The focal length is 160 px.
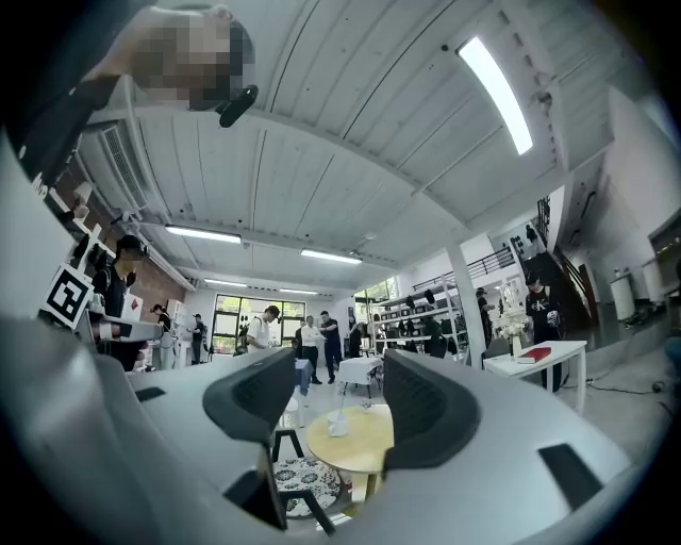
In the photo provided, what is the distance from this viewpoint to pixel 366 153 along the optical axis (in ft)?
4.60

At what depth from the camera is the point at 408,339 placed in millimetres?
2760

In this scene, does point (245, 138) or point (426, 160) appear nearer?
point (245, 138)

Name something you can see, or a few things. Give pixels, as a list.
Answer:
- distant cup (336,426)
- stick (344,398)
- table (366,446)

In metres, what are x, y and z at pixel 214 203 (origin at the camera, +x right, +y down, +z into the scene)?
(-1.825, -0.963, 1.918)

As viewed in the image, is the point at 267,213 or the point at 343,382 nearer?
the point at 267,213

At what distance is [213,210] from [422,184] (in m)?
2.97

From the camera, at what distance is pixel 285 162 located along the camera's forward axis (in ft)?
5.01

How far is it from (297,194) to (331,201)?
0.47 meters

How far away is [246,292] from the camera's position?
557.6 cm

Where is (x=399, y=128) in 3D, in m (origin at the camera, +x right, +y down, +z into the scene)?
(0.592, -1.361, 1.193)

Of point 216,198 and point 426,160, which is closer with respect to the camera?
point 426,160

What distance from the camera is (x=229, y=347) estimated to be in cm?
478.1

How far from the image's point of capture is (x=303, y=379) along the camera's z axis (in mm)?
1657

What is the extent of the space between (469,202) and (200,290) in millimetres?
7835

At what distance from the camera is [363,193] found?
1996mm

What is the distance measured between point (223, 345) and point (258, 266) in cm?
353.9

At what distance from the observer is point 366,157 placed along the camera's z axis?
4.486 feet
